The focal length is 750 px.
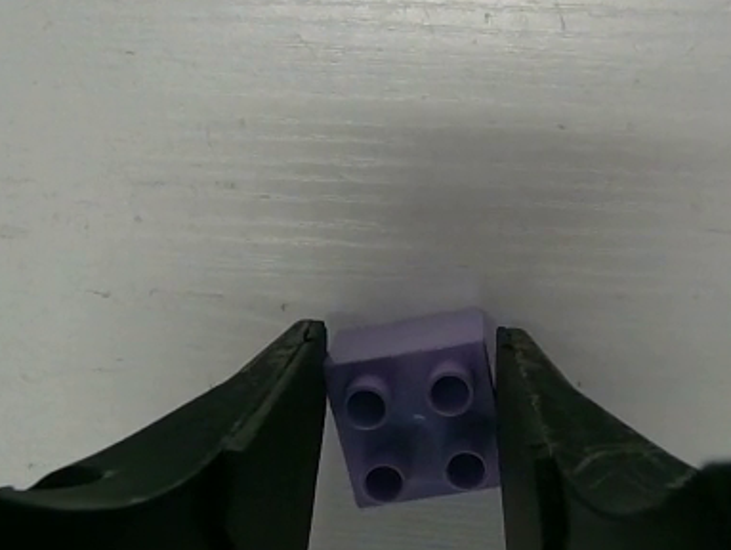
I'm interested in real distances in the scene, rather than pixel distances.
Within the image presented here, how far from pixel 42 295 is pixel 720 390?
0.147 metres

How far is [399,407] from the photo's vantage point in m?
0.144

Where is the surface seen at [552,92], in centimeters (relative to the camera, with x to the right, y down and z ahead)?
(3.7, -3.6, 14.3)

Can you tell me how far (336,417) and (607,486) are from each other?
0.082 m

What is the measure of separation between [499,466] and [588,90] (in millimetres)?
74

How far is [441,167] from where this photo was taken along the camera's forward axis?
0.490 ft

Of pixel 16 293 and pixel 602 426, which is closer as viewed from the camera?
pixel 602 426

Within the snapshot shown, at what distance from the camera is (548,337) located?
156 millimetres

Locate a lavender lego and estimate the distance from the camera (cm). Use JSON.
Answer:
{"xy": [415, 413], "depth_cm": 14.3}

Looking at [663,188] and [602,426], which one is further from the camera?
[663,188]

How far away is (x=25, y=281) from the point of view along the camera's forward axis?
167mm

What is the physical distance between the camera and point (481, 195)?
0.150 metres

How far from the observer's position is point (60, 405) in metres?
0.174

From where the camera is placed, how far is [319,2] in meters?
0.144

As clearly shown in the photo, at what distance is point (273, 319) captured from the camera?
0.533 feet

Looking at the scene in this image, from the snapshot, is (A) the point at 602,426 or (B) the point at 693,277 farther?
(B) the point at 693,277

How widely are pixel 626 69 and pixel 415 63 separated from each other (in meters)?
0.041

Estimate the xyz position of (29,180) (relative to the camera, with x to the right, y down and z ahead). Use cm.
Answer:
(-6.9, -2.0, 16.1)
